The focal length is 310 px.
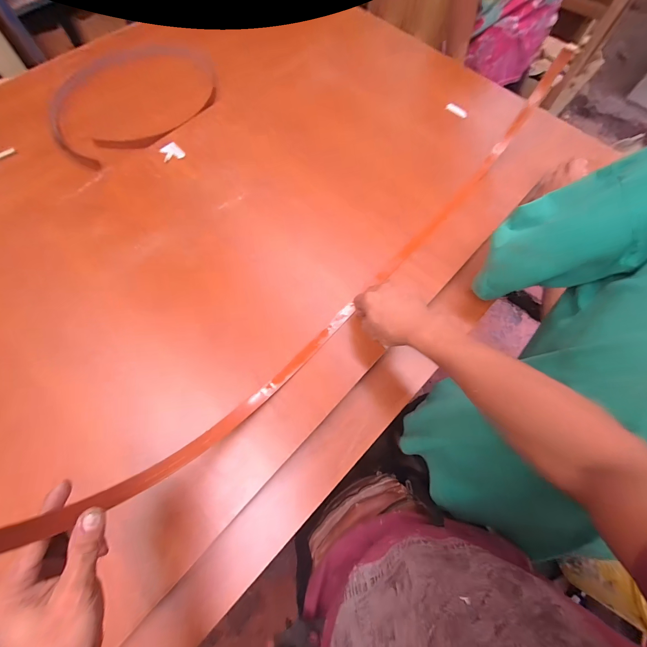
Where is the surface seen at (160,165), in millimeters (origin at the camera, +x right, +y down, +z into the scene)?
(-340, -330, 645)

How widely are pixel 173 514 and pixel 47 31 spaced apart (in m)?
1.925

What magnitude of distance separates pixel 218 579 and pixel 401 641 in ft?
0.902

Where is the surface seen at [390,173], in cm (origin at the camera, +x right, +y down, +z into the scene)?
(15.0, -33.6, 69.0)

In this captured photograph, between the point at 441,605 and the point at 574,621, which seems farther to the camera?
the point at 441,605

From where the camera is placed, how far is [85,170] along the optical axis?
66.9 centimetres

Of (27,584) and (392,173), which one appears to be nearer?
(27,584)

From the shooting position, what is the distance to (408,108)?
0.727m

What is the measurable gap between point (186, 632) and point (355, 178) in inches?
31.78

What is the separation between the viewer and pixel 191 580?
0.414m

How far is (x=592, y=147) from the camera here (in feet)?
2.269

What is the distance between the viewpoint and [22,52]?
4.136ft

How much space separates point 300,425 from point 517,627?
0.308 metres

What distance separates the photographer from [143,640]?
38.3 centimetres

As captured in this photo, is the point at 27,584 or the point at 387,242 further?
the point at 387,242

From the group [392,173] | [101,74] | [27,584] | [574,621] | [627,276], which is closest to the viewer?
[574,621]

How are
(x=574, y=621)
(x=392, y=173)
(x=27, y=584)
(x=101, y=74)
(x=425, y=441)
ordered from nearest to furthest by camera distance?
(x=574, y=621) < (x=27, y=584) < (x=425, y=441) < (x=392, y=173) < (x=101, y=74)

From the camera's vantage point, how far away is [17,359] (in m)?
0.510

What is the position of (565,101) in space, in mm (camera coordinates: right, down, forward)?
(1177, -1082, 1504)

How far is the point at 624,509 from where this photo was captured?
25.3cm

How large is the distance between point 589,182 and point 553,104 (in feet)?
5.139

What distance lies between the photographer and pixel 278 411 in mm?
464

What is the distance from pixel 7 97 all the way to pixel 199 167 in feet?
1.727
